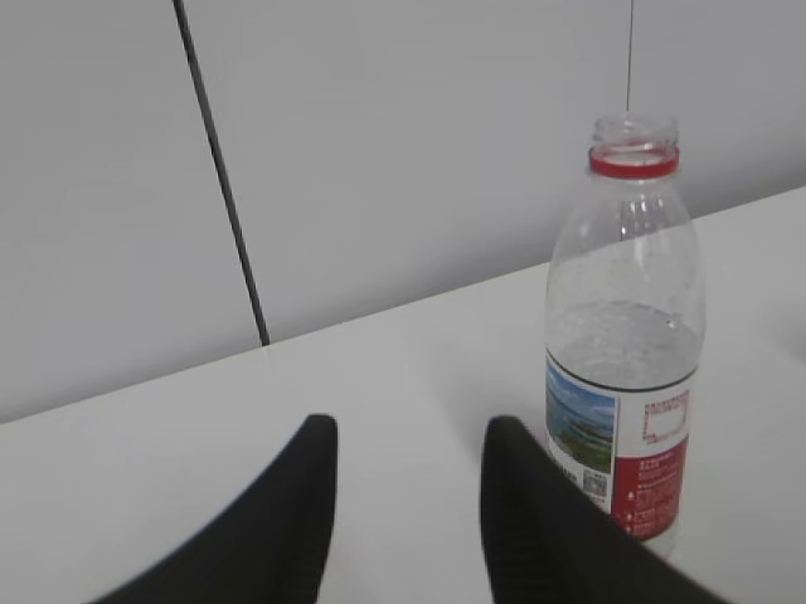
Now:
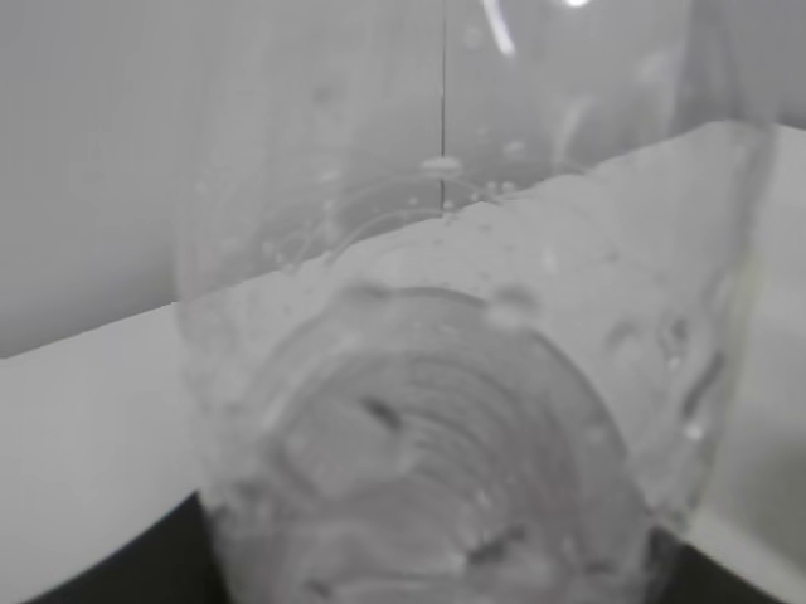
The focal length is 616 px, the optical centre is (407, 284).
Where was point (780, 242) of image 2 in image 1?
out of view
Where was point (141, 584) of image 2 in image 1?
on the gripper
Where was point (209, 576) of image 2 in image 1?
on the gripper
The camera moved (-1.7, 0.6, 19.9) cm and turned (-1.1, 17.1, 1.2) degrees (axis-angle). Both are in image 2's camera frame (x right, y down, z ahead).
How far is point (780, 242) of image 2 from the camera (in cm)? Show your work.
Match in image 1: out of view, so can't triangulate
Depth ≈ 42.9 cm
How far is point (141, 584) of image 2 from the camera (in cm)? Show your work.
Match in image 1: it moves with the camera, so can't triangulate
Depth ≈ 6.6 cm
